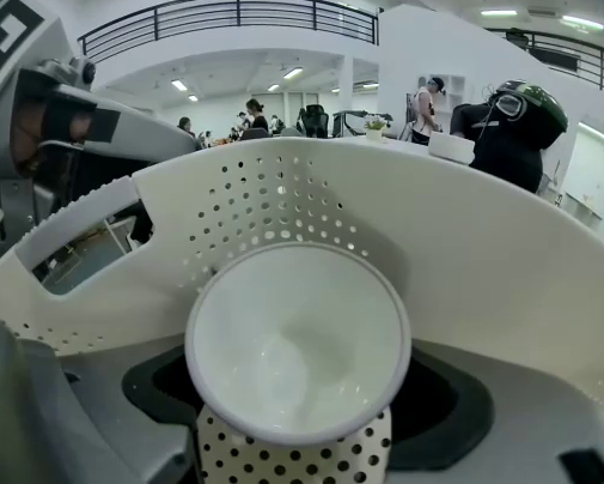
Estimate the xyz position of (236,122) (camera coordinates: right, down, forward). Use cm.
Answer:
(-172.6, -316.5, 415.3)

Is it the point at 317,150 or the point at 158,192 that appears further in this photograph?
the point at 317,150

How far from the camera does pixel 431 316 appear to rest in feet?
0.279

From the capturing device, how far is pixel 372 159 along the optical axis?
0.079m

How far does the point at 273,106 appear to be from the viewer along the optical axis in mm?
4069

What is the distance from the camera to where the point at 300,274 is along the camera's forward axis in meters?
0.102

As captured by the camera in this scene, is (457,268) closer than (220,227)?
Yes

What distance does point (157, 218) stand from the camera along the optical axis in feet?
0.258

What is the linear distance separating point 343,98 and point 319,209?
14.475 ft

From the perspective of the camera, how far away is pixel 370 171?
0.082 metres

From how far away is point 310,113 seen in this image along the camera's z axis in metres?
2.821

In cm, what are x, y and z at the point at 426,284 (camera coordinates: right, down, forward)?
(6.4, 2.2, 8.2)

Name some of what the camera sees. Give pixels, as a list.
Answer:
- cup [297,346]
- basket wall [492,256]

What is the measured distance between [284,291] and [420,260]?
73 mm

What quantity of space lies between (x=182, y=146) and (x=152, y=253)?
0.075 metres

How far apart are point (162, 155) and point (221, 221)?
0.062 m

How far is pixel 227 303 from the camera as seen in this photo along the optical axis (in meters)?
0.089
